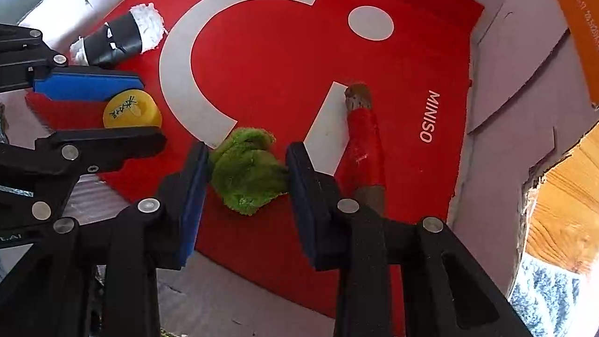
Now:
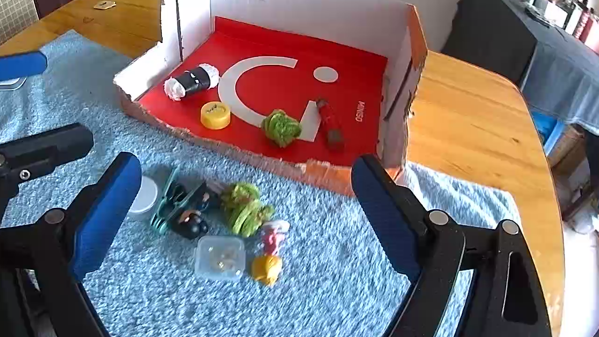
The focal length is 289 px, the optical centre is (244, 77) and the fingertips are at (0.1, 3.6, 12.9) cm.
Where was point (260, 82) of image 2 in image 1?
[242, 37]
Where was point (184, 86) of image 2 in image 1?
[90, 55]
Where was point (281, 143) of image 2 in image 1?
[243, 211]
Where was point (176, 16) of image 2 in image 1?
out of view
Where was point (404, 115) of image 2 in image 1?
[528, 185]
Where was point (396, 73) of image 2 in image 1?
[505, 44]
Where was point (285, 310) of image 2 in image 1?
out of view
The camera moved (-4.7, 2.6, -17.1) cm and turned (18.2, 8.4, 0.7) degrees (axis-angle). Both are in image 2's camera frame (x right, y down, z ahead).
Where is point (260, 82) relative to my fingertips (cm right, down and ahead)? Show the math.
In image 1: (242, 37)
Lens distortion: small
Corrected for the turn = (242, 37) rotated by (-18.2, -8.4, -0.7) degrees = (199, 130)
Disparity in x = 199 - 260 = -61 px
Pixels from centre = 199 - 244 = -45 px
Depth = (focal length · move right - pixels from centre · move ahead) / disparity = (289 · (-4.7) - (-45) · (-17.1)) / (-61) = (-1358.3 - 769.5) / (-61) = -2127.8 / (-61) = 34.9 cm
Right of the camera = (x - centre x) · depth / focal length = (260 - 244) · 34.9 / 289 = 1.9 cm
Down from the camera = (y - centre y) · depth / focal length = (82 - 77) · 34.9 / 289 = 0.6 cm
Offset = (right, down, depth) - fingertips = (1.9, 0.6, 34.9) - (0.1, 3.6, 12.9) = (1.8, -3.0, 22.0) cm
Between the fingers? no
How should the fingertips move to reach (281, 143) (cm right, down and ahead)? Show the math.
In image 1: (243, 211)
Lens distortion: small
Corrected for the turn = (243, 211) rotated by (-18.2, -8.4, -0.7) degrees = (197, 351)
Disparity in y = 351 - 143 = 208 px
Pixels from centre = 351 - 77 = 274 px
Depth = (focal length · move down - pixels from centre · move ahead) / disparity = (289 · 2.6 - 274 · (-17.1)) / 208 = (751.4 - (-4685.4)) / 208 = 5436.8 / 208 = 26.1 cm
Right of the camera = (x - centre x) · depth / focal length = (281 - 244) · 26.1 / 289 = 3.3 cm
Down from the camera = (y - centre y) · depth / focal length = (143 - 77) · 26.1 / 289 = 6.0 cm
Offset = (right, down, depth) - fingertips = (3.3, 6.0, 26.1) - (0.1, 3.6, 12.9) = (3.2, 2.4, 13.2) cm
Between the fingers? no
